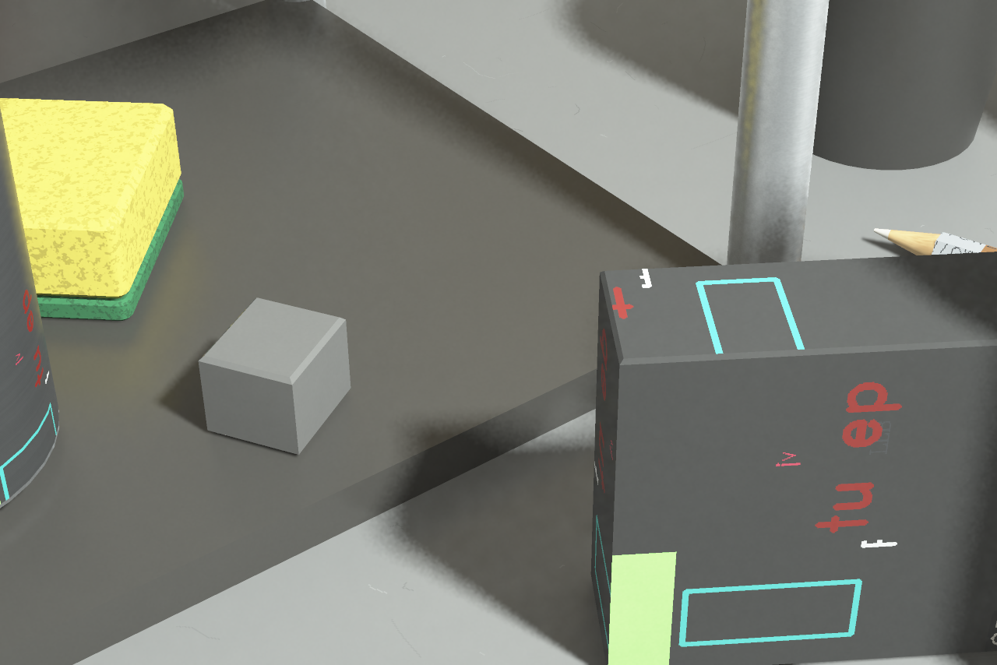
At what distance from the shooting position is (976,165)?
521 mm

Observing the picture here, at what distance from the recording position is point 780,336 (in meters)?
0.32

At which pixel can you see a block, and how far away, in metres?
(276, 375), 0.388 metres

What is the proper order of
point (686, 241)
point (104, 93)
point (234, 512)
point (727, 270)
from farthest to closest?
point (104, 93), point (686, 241), point (234, 512), point (727, 270)

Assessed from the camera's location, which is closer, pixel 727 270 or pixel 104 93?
pixel 727 270

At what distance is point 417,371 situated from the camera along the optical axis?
424mm

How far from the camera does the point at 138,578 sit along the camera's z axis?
0.37 metres

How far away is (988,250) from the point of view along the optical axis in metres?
0.47

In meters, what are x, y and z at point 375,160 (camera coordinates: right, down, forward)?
(-0.034, -0.048, 0.503)

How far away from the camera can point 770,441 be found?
328mm

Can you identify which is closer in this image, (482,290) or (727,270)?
(727,270)

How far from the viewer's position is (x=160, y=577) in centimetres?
36.9

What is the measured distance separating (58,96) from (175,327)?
128mm

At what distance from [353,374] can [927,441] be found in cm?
14.6

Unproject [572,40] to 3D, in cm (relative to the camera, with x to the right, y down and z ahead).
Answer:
(2.4, -9.5, 58.8)

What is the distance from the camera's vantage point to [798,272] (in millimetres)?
337

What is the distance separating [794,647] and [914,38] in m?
0.20

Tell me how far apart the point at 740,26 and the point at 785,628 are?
11.29 inches
